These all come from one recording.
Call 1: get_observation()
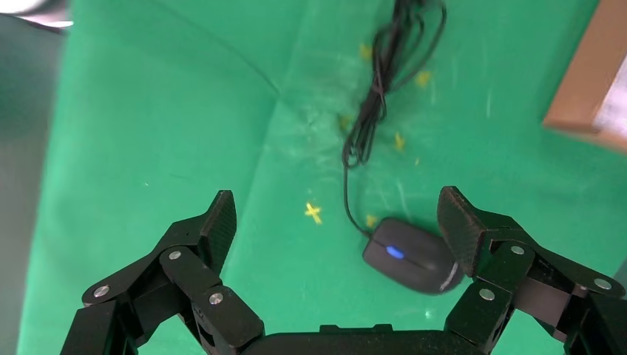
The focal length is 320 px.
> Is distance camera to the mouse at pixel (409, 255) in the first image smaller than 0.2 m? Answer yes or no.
No
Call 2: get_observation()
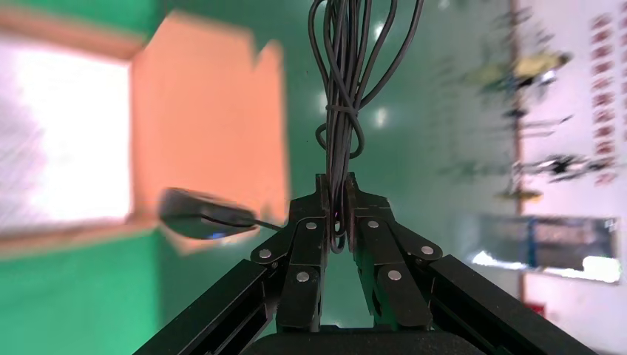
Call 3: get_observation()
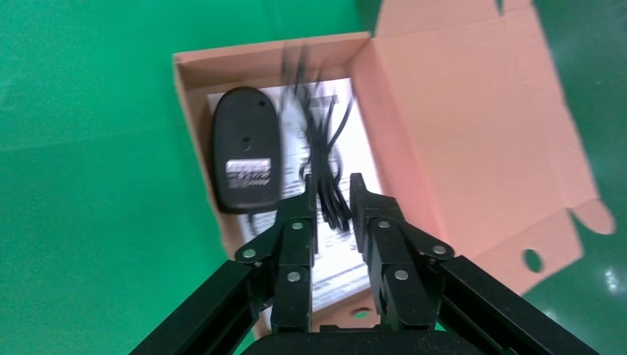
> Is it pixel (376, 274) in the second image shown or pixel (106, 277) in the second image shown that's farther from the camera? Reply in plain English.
When pixel (376, 274) in the second image shown and pixel (106, 277) in the second image shown are compared by camera distance, the farther is pixel (106, 277) in the second image shown.
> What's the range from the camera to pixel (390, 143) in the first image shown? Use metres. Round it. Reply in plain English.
The camera sees pixel (390, 143) in the first image shown at a depth of 0.28 m.
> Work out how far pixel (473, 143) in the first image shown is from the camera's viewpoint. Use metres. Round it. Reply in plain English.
Pixel (473, 143) in the first image shown is at a depth of 0.30 m.
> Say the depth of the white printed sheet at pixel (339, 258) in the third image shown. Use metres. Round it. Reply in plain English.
From the lens, the white printed sheet at pixel (339, 258) in the third image shown is about 0.30 m away.
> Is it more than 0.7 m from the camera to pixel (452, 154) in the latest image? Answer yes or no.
No
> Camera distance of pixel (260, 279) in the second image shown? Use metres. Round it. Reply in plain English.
Pixel (260, 279) in the second image shown has a depth from the camera of 0.09 m.
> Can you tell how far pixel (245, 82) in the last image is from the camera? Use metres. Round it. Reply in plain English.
Seen from the camera, pixel (245, 82) in the last image lies at a depth of 0.30 m.
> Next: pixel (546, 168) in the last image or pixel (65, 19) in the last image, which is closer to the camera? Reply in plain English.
Weighing pixel (546, 168) in the last image against pixel (65, 19) in the last image for camera distance, the nearer is pixel (65, 19) in the last image.
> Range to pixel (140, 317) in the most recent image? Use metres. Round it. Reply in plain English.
Along the camera's viewing axis, pixel (140, 317) in the most recent image is 0.23 m out.
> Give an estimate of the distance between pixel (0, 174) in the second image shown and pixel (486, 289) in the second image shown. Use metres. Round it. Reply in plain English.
The real-world distance between pixel (0, 174) in the second image shown and pixel (486, 289) in the second image shown is approximately 0.45 m.
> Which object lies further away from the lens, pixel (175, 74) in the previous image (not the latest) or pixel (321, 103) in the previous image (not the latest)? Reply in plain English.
In terms of distance to the camera, between pixel (175, 74) in the previous image (not the latest) and pixel (321, 103) in the previous image (not the latest) the larger belongs to pixel (321, 103) in the previous image (not the latest).
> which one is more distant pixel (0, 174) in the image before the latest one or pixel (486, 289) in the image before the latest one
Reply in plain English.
Of pixel (0, 174) in the image before the latest one and pixel (486, 289) in the image before the latest one, the more distant from the viewpoint is pixel (0, 174) in the image before the latest one.
